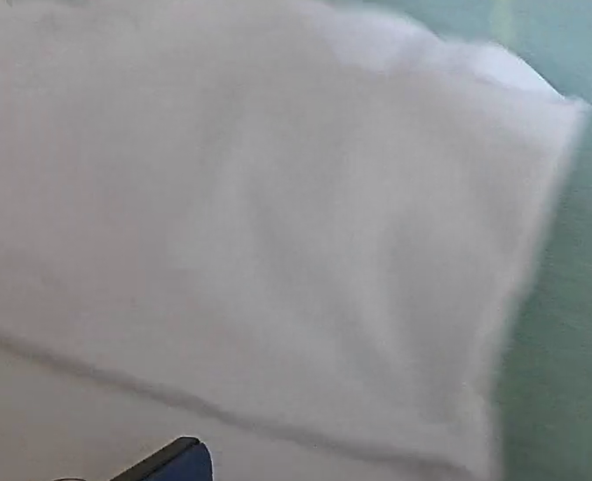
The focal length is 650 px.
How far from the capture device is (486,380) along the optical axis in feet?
0.51

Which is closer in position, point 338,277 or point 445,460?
point 445,460

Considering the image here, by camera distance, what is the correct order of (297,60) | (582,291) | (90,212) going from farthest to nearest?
(297,60)
(90,212)
(582,291)

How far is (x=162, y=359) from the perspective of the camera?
0.17 m

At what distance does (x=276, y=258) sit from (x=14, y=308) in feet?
0.28

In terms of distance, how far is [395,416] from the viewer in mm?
153

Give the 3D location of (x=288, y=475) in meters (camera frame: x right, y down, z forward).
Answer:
(-0.003, 0.056, 0.149)

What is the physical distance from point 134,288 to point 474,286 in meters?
0.10

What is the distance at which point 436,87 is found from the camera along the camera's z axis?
0.746 feet

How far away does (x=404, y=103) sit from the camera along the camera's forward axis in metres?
0.22

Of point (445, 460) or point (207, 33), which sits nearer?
point (445, 460)

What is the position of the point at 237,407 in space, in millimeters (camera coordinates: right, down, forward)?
(-16, 42, 161)

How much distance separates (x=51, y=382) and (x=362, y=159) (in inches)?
4.62

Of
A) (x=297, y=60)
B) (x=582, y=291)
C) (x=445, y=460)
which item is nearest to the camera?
(x=445, y=460)

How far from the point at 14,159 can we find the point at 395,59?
0.15 meters

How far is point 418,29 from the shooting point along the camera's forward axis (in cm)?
25.3

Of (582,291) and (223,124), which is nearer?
(582,291)

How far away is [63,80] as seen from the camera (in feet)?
0.85

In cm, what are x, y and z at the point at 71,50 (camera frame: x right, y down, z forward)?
(-10.4, -8.5, 27.5)

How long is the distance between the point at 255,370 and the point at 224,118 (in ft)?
0.33

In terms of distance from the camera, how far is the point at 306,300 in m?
0.18

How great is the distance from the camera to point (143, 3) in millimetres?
290

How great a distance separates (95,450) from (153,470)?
0.173 ft
